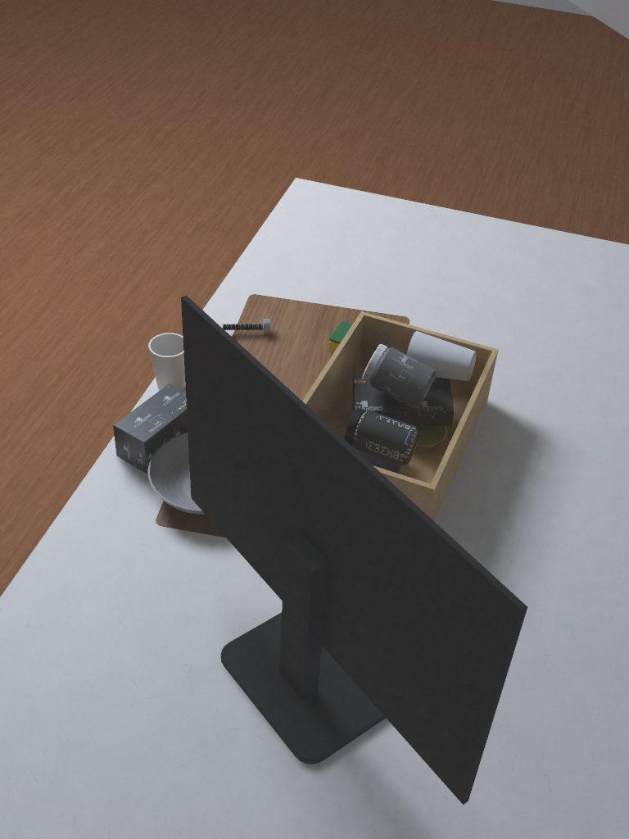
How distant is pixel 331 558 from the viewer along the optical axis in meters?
1.18

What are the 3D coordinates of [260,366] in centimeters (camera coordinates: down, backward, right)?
(-6.0, -114.6, -6.1)

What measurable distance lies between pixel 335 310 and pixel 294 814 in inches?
42.25

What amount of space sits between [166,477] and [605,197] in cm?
291.2

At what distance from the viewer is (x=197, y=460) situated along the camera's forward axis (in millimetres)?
1404

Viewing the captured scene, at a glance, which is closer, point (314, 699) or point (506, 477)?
point (314, 699)

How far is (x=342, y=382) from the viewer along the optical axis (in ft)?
6.00

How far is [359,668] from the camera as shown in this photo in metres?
1.23

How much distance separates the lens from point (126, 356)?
3109mm

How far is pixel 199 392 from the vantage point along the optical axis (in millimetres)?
1307

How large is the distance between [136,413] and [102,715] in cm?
53.0

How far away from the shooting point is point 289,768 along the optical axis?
1.29 meters

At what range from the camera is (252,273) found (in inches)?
83.86

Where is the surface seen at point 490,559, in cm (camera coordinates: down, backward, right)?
(21.9, -157.0, 27.5)

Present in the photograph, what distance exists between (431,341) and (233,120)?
291.5cm

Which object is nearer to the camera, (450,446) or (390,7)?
(450,446)

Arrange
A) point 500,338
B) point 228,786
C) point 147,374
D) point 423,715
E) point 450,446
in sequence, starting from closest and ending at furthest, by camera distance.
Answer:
point 423,715 → point 228,786 → point 450,446 → point 500,338 → point 147,374
